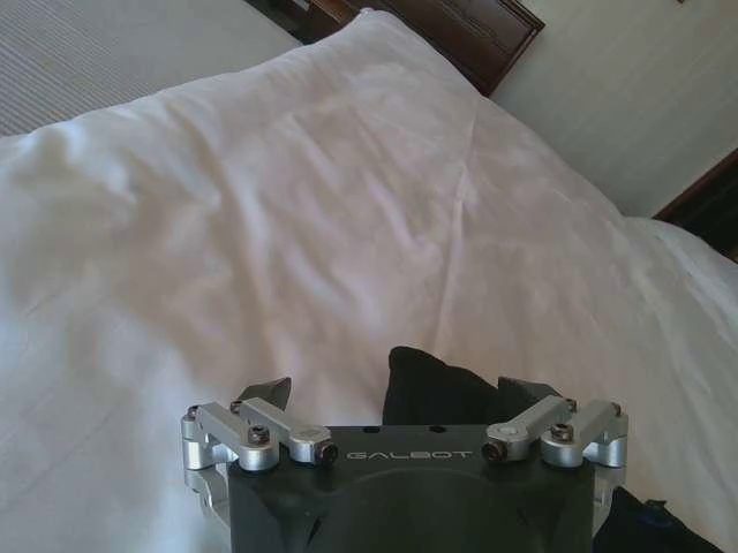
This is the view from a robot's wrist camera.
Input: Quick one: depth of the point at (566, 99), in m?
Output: 3.02
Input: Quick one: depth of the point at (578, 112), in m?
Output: 3.05
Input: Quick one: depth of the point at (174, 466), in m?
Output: 0.18
